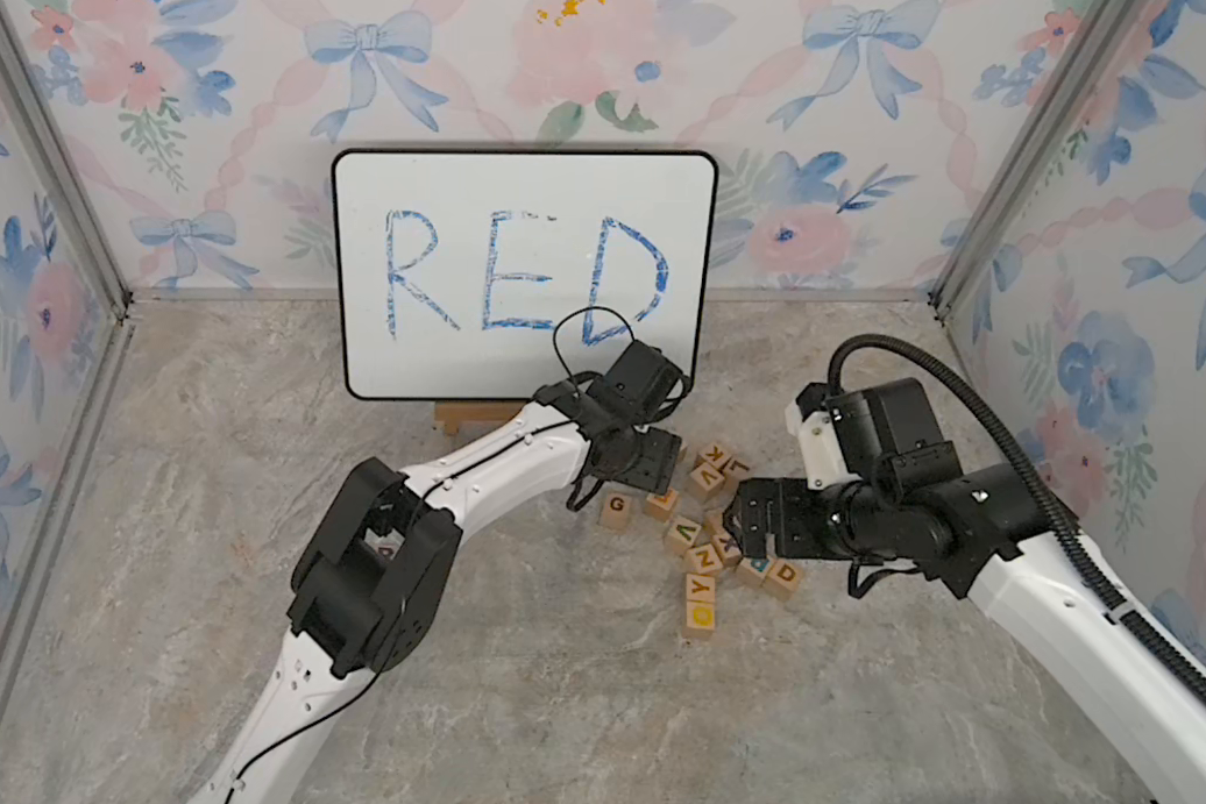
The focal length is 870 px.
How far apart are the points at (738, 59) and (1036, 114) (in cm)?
36.8
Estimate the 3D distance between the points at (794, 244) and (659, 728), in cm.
69.0
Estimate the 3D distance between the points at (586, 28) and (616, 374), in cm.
41.8
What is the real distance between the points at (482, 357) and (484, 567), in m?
0.24
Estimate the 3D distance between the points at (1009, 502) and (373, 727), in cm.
60.4
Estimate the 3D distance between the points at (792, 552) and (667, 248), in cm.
40.4
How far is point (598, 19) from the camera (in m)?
0.96
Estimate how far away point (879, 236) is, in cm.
119.1
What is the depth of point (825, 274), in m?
1.25
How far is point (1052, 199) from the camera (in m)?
1.06
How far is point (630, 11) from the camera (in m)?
0.95
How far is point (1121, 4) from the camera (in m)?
0.91
